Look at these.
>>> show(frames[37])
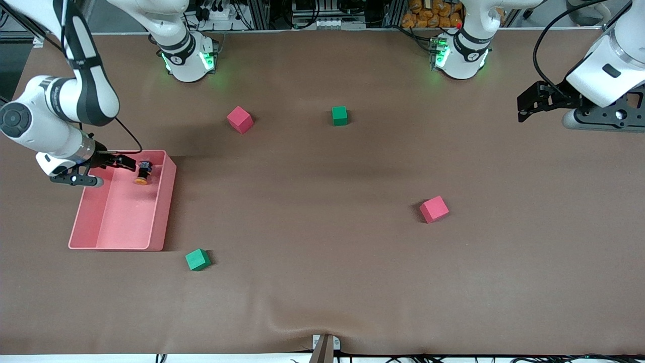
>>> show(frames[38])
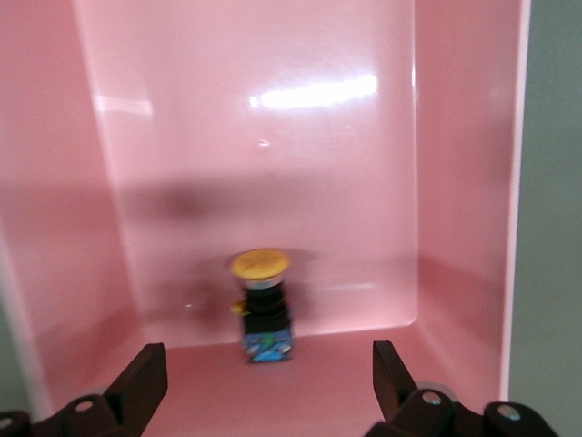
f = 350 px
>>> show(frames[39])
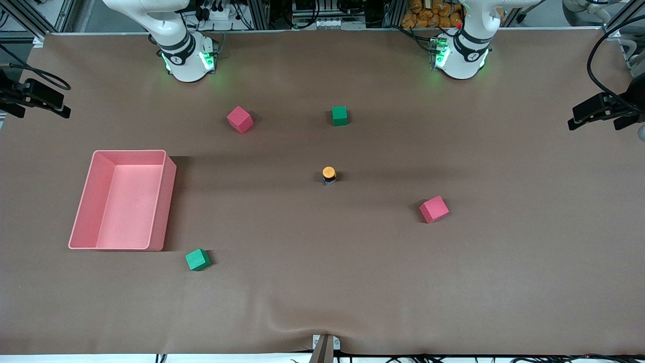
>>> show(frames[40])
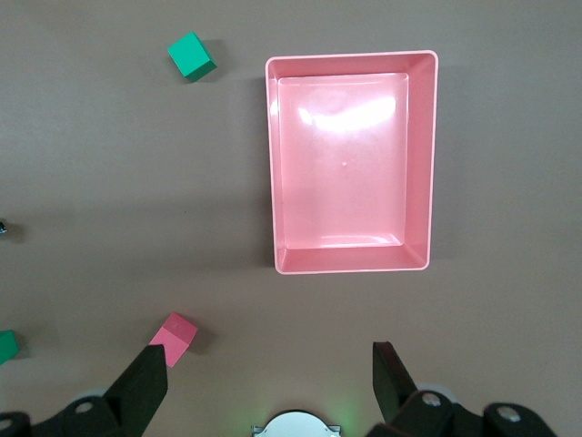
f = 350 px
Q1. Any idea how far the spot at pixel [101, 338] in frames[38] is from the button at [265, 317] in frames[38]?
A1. Around 0.110 m.

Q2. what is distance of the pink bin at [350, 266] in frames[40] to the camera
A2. 0.574 m or so.

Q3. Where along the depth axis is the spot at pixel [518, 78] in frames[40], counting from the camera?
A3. It's 0.576 m away.

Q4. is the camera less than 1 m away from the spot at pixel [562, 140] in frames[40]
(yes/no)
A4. yes

